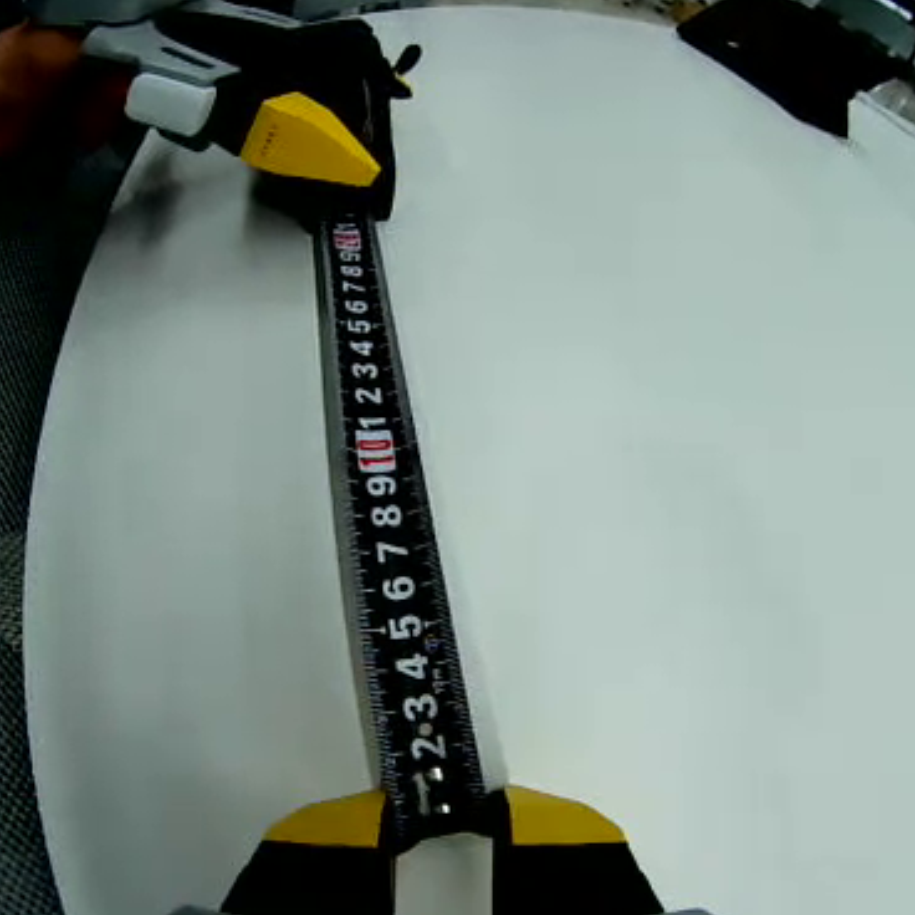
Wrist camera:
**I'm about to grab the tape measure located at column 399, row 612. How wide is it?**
About 0.9 in across.

